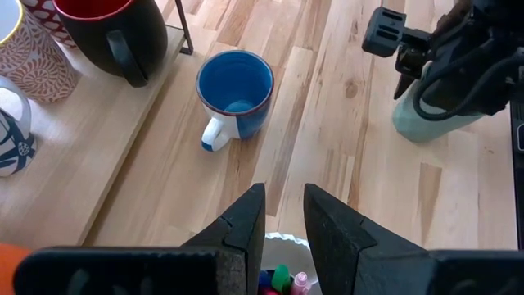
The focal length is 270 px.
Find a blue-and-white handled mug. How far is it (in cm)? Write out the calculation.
Location: (235, 80)
Endpoints: (232, 50), (240, 139)
Apparent size = sqrt((240 - 232)^2 + (139 - 50)^2) = 89 px
Actual size ≈ 10.8 cm
Depth = focal length * actual size / apparent size = 270 * 10.8 / 89 = 32.8 cm
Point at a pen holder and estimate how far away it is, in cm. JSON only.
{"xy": [286, 251], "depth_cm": 22.3}
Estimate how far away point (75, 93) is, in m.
0.35
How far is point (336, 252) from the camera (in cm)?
7.1
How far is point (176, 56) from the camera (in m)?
0.39
